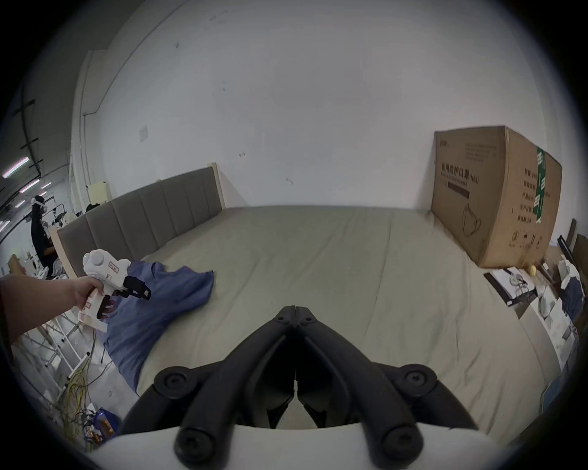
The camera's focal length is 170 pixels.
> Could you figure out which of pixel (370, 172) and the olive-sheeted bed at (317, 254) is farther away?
In this photo, of pixel (370, 172) and the olive-sheeted bed at (317, 254), the more distant one is pixel (370, 172).
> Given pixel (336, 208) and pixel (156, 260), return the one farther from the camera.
In this photo, of pixel (336, 208) and pixel (156, 260), the more distant one is pixel (336, 208).
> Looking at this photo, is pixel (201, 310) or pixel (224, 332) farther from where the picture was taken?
Of pixel (201, 310) and pixel (224, 332), the camera is farther from pixel (201, 310).
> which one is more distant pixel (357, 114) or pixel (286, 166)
For pixel (357, 114) versus pixel (286, 166), the deeper object is pixel (286, 166).
